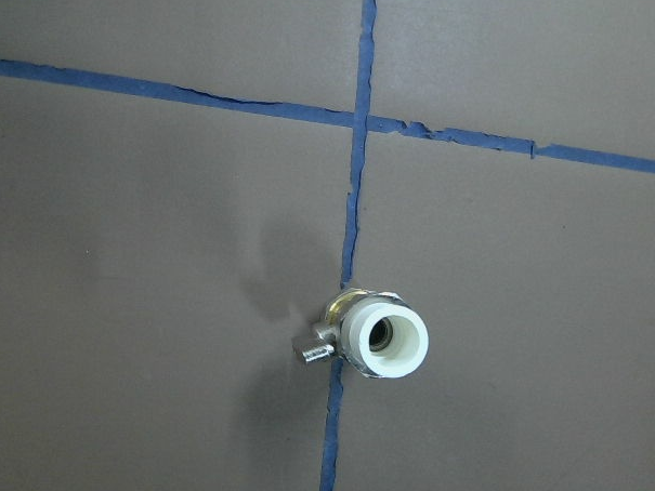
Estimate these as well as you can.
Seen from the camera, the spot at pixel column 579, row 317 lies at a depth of 35.5 centimetres.
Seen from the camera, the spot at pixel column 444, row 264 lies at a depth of 33.5 centimetres.
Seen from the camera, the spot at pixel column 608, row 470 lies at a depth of 35.4 centimetres.
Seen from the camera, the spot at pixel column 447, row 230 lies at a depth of 33.7 centimetres.
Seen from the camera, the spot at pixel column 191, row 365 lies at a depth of 29.9 centimetres.
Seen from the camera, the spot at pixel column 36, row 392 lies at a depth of 28.1 centimetres.
